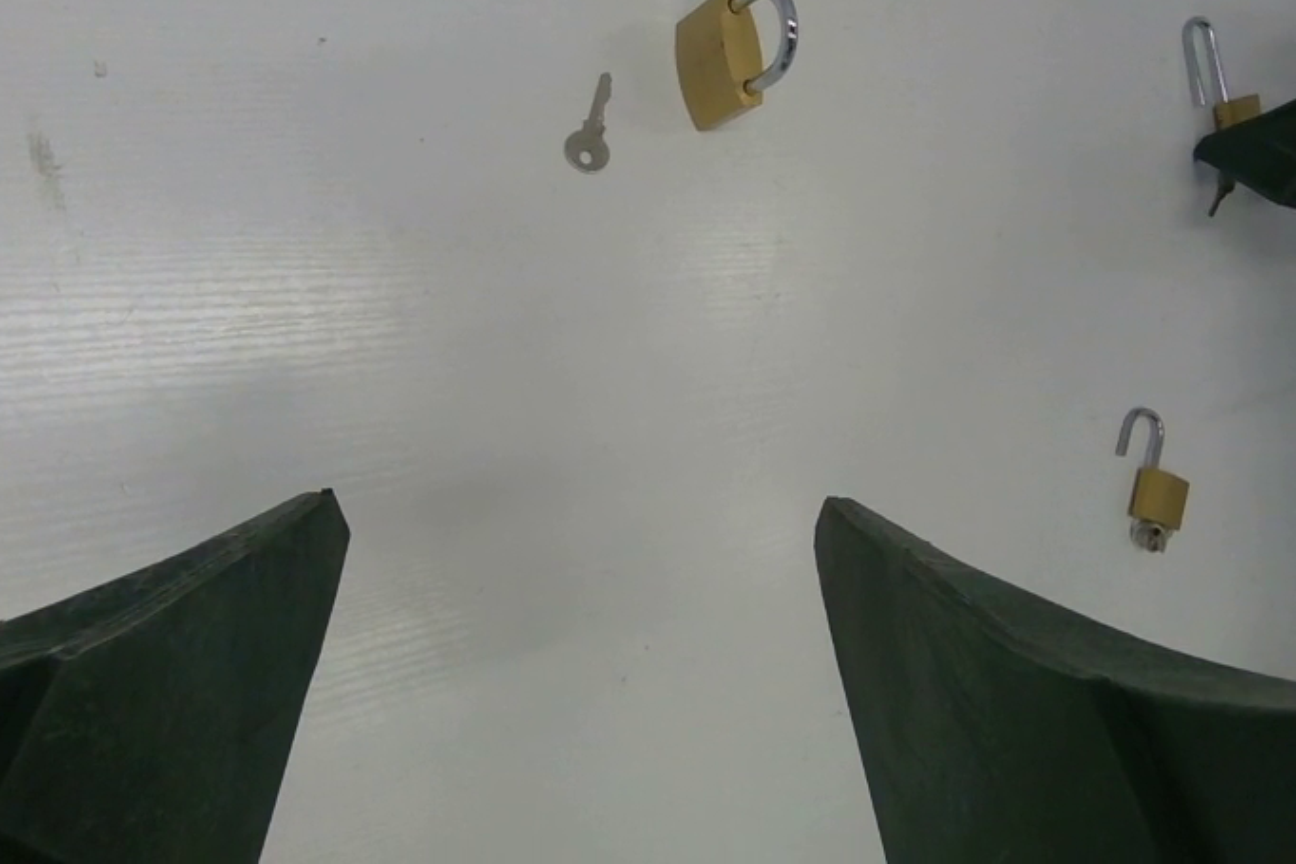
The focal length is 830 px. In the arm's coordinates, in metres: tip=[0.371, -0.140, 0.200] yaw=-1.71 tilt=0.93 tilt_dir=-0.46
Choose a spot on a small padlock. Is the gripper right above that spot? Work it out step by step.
Small padlock: pixel (723, 71)
Spot straight below the gripper: (413, 445)
Offset right in the image ≈ 0.119 m
Offset up in the image ≈ 0.152 m
Image right, in the arm's axes = (cos(yaw), sin(yaw)) = (cos(-1.71), sin(-1.71)) = (-0.139, -0.990)
Image up, in the arm's axes = (-sin(yaw), cos(yaw)) = (0.990, -0.139)
Move = offset right × image right + offset up × image up = 0.119 × (-0.139, -0.990) + 0.152 × (0.990, -0.139) = (0.134, -0.139) m
Target = tip + move = (0.371, -0.140) + (0.134, -0.139) = (0.505, -0.279) m
Length of the move = √(0.134² + (-0.139)²) = 0.193 m
Lined up (within 0.02 m)? 0.193 ≥ 0.02, so no
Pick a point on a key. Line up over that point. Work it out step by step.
Key: pixel (582, 147)
Spot straight below the gripper: (413, 445)
Offset right in the image ≈ 0.070 m
Offset up in the image ≈ 0.125 m
Image right, in the arm's axes = (cos(yaw), sin(yaw)) = (cos(-1.71), sin(-1.71)) = (-0.139, -0.990)
Image up, in the arm's axes = (-sin(yaw), cos(yaw)) = (0.990, -0.139)
Move = offset right × image right + offset up × image up = 0.070 × (-0.139, -0.990) + 0.125 × (0.990, -0.139) = (0.114, -0.087) m
Target = tip + move = (0.371, -0.140) + (0.114, -0.087) = (0.485, -0.227) m
Length of the move = √(0.114² + (-0.087)²) = 0.143 m
Already lined up (within 0.02 m)? 0.143 ≥ 0.02, so no
